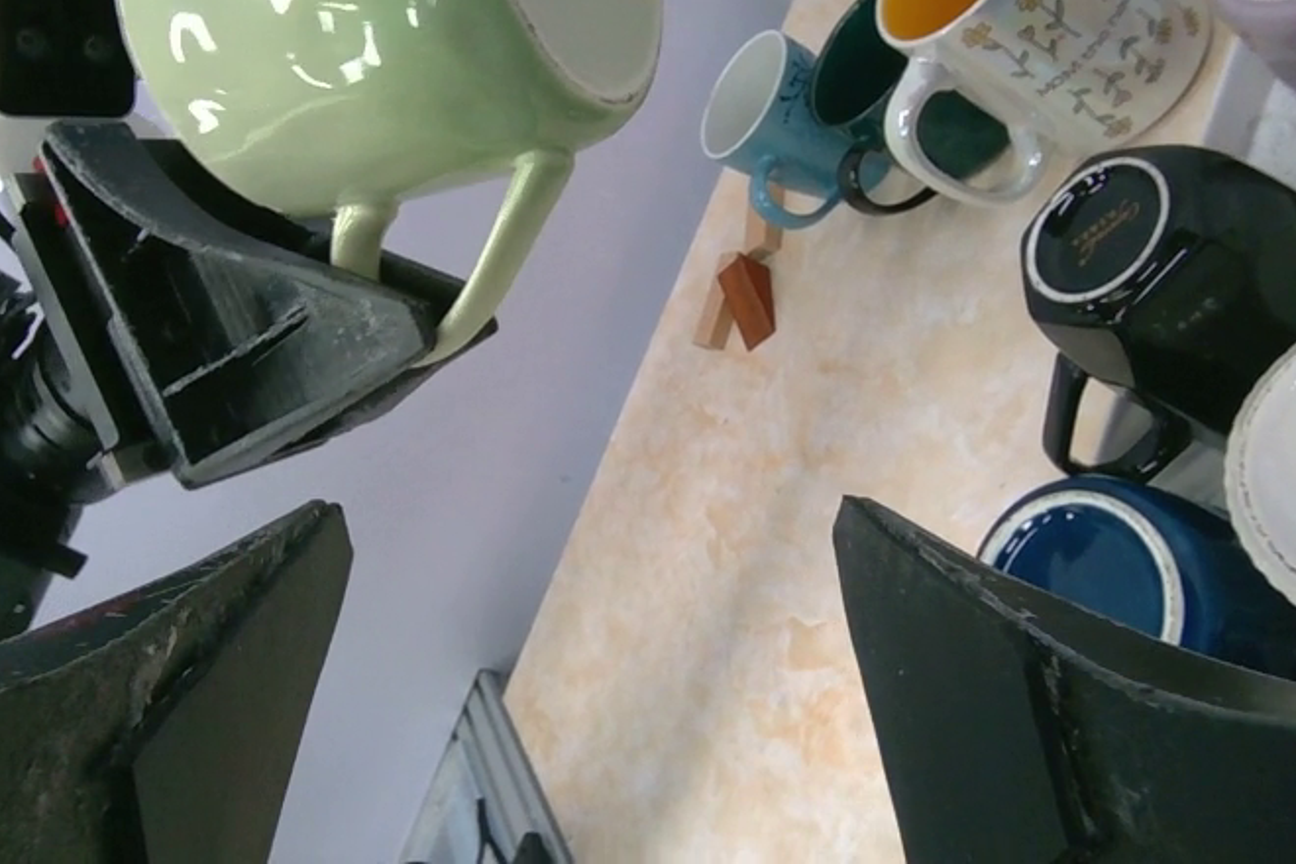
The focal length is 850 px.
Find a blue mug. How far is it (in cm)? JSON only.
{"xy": [766, 138], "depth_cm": 49.8}
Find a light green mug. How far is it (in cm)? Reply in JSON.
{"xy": [383, 59], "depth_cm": 15.6}
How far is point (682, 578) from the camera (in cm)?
60.0
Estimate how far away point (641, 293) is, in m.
0.799
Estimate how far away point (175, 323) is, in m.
0.223
